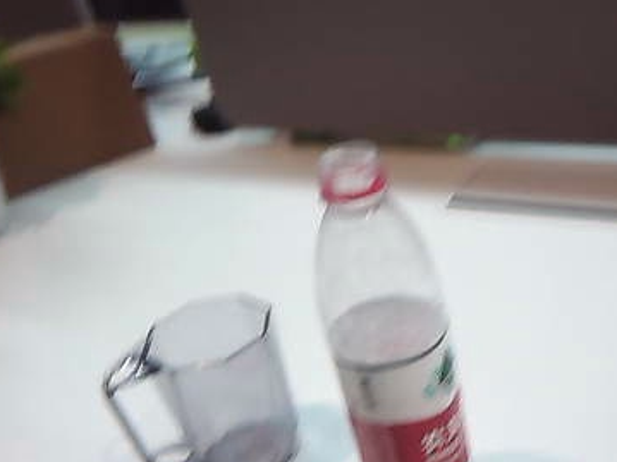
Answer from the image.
bottle pixel = (390, 373)
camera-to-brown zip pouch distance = brown zip pouch not found
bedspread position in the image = not in the image
the surface at (306, 291) observed depth = 29 inches
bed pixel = no bed in view
